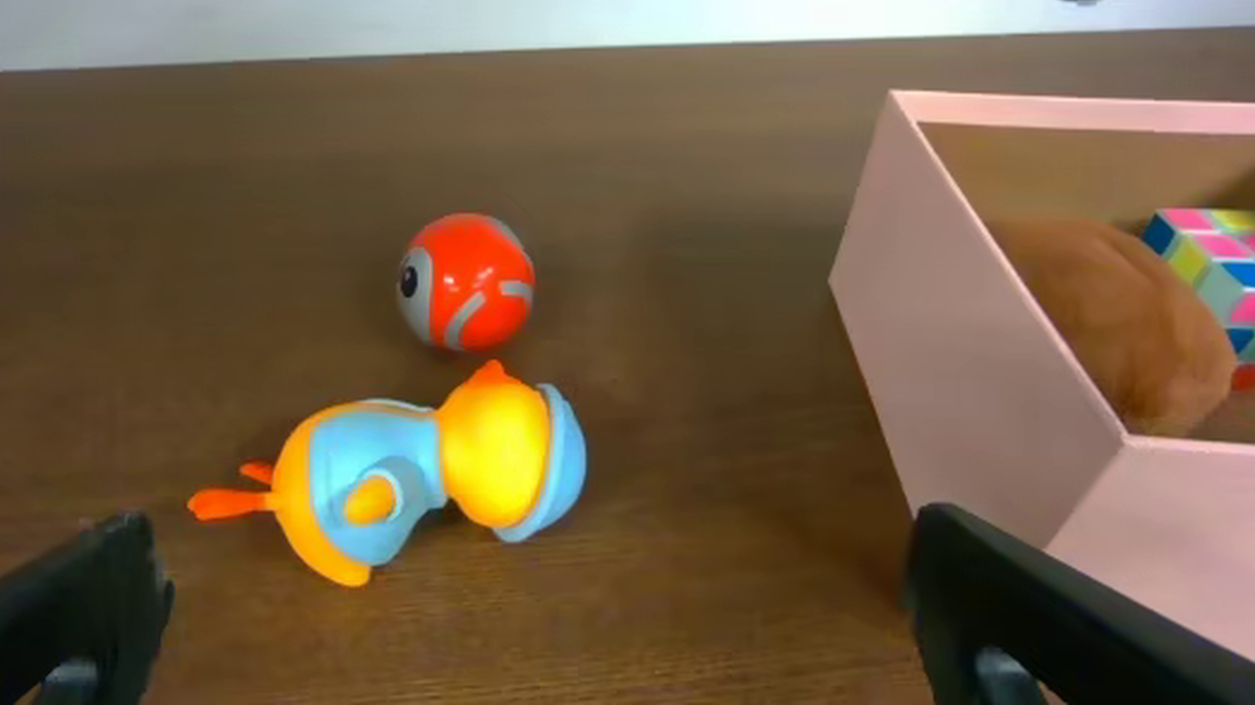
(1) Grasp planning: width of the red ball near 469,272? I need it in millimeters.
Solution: Approximately 55 mm.
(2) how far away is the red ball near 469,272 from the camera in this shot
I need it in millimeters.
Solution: 311 mm.
